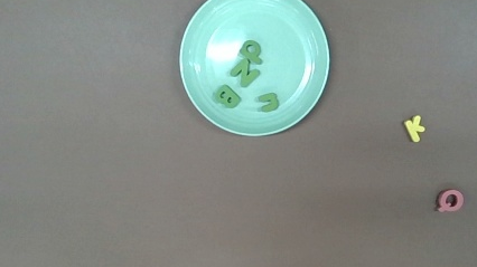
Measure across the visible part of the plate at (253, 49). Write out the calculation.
Real size: about 19.9 cm
Edge pixels: (179, 60), (328, 60)
Size in the image = 328 - 179 = 149 px
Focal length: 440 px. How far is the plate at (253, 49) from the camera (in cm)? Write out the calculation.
Distance from the camera = focal length * real size / size in the image = 440 * 19.9 / 149 = 58.8 cm
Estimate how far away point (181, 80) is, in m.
0.611
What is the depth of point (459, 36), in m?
0.590
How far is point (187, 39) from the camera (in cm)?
57.8
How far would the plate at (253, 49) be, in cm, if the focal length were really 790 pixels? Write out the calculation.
Distance from the camera = focal length * real size / size in the image = 790 * 19.9 / 149 = 105.5 cm
